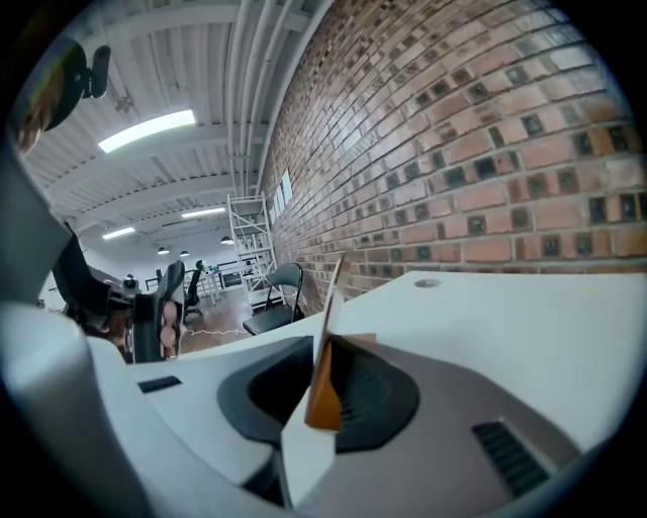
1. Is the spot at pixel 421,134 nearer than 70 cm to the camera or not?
yes
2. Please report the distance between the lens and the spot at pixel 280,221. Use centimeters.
179.2 cm
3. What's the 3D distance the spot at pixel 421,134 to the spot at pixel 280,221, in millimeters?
1677 mm
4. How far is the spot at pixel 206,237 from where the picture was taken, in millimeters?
4028 mm
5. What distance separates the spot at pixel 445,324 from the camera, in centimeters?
16.2 cm
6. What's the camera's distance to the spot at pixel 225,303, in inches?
125.2 in
